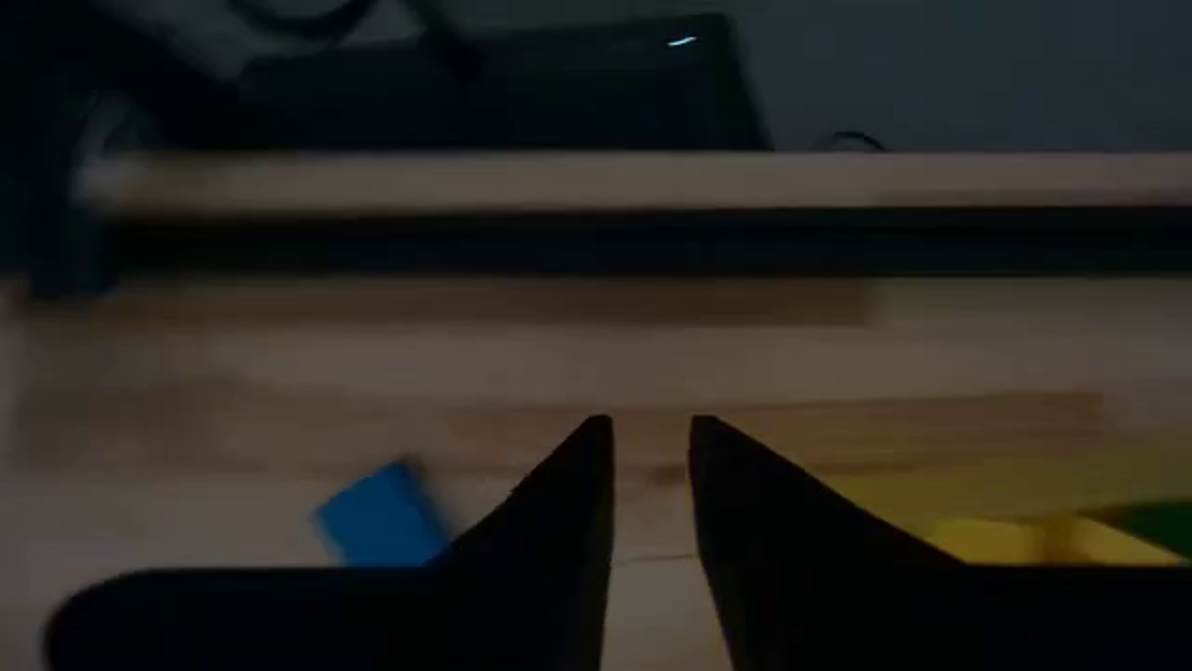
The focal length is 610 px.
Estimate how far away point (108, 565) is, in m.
0.198
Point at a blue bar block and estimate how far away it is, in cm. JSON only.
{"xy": [379, 520], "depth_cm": 18.2}
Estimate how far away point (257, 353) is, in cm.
19.7
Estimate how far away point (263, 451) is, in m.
0.197
